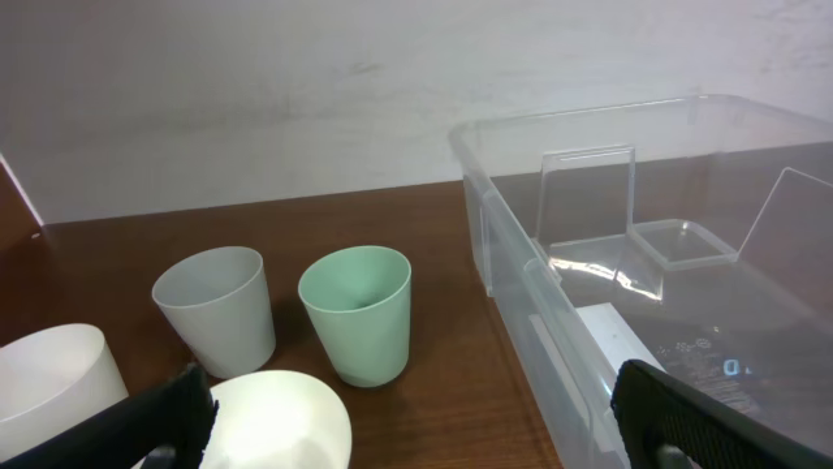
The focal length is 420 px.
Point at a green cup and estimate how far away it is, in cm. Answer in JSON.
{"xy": [354, 285], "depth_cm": 33.6}
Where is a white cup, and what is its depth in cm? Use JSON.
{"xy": [224, 305], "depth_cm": 28.7}
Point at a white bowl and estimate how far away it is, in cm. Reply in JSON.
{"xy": [281, 425], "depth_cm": 27.0}
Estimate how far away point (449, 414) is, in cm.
28.8
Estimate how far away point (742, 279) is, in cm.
37.5
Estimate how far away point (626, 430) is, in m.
0.091
